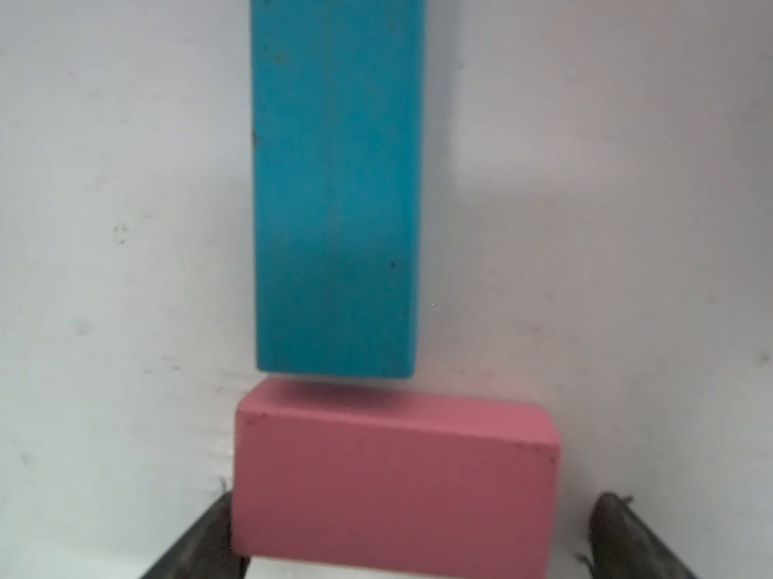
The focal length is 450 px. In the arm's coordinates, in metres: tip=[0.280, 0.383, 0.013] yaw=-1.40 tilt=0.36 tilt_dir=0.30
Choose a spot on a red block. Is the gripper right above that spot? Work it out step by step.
Red block: pixel (395, 480)
Going straight down, the gripper lands at: (428, 523)
Error right in the picture ~ -0.006 m
Error up in the picture ~ 0.019 m
Picture right, in the arm's axes = (cos(yaw), sin(yaw)) = (cos(-1.40), sin(-1.40)) = (0.170, -0.985)
Picture up, in the arm's axes = (-sin(yaw), cos(yaw)) = (0.985, 0.170)
Move = error right * picture right + error up * picture up = -0.006 * (0.170, -0.985) + 0.019 * (0.985, 0.170) = (0.018, 0.009) m
New position = tip + move = (0.280, 0.383) + (0.018, 0.009) = (0.298, 0.392) m
Length of the move = sqrt(0.018**2 + 0.009**2) = 0.02012 m
Lined up (within 0.02 m)? 0.02012 >= 0.02, so no
